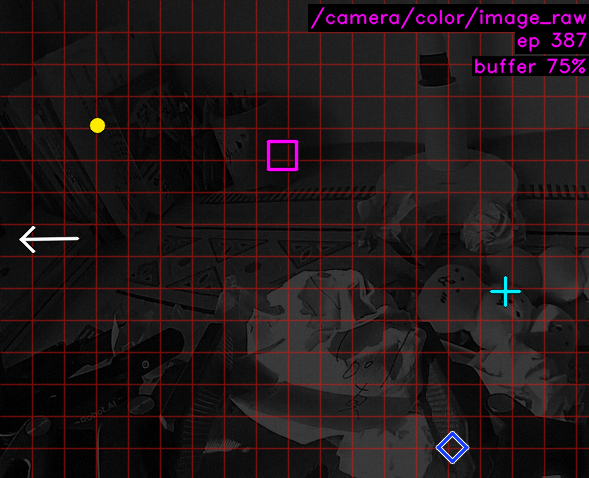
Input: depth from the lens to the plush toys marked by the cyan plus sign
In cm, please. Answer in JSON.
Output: {"answer_cm": 20.3}
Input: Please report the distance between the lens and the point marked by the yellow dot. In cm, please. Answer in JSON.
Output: {"answer_cm": 45.3}
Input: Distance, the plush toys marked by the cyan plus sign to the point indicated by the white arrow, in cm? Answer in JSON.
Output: {"answer_cm": 65.7}
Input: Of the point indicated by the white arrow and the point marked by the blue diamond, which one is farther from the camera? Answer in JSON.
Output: {"answer": "point indicated by the white arrow"}
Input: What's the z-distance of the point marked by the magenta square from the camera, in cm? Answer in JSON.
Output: {"answer_cm": 47.8}
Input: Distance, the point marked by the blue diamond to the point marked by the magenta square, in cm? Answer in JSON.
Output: {"answer_cm": 44.2}
